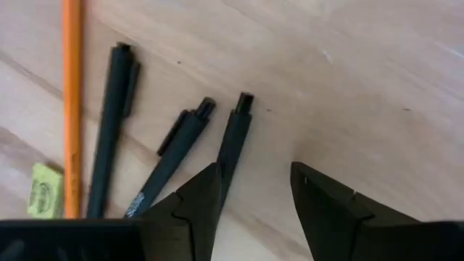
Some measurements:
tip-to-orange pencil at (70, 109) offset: left: 10 cm; up: 2 cm; forward: 3 cm
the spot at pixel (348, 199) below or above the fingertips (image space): below
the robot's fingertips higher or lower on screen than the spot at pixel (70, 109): lower
